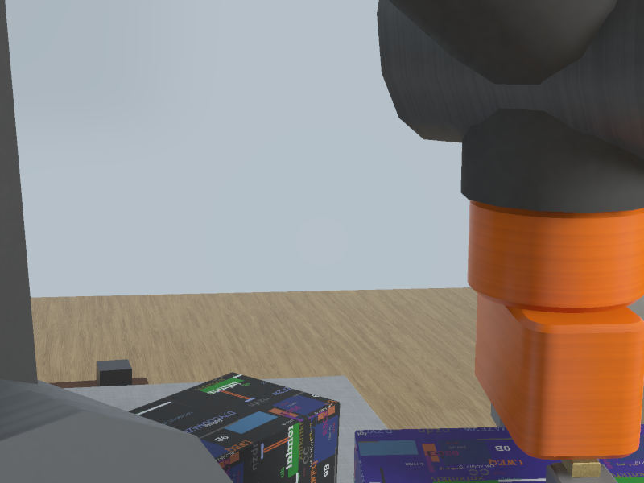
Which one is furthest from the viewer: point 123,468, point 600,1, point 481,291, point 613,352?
point 481,291

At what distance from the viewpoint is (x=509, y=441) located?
0.431m

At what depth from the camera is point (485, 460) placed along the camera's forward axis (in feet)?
1.362

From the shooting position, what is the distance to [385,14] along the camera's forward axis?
36.9 centimetres

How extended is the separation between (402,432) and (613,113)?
0.179 metres

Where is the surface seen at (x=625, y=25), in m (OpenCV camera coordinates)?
(0.100, -0.071, 0.316)

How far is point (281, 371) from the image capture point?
3816 millimetres

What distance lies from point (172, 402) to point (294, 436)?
86 millimetres

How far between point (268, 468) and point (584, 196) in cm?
30.4

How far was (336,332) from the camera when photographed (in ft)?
14.418

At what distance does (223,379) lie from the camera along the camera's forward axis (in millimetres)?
675

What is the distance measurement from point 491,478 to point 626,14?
19.6cm

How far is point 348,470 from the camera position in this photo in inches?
26.55

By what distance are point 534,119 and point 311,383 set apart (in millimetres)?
533

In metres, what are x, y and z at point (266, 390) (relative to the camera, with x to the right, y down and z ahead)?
(-0.038, 0.102, 0.656)

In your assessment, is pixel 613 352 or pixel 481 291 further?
pixel 481 291

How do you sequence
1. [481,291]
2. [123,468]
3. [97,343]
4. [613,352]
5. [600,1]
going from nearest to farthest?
1. [123,468]
2. [600,1]
3. [613,352]
4. [481,291]
5. [97,343]

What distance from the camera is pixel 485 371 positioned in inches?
16.89

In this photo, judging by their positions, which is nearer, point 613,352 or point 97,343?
point 613,352

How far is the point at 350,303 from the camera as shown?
490.8 cm

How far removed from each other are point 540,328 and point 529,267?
26 millimetres

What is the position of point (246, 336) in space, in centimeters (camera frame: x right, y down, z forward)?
(-33.5, 42.1, 427.8)
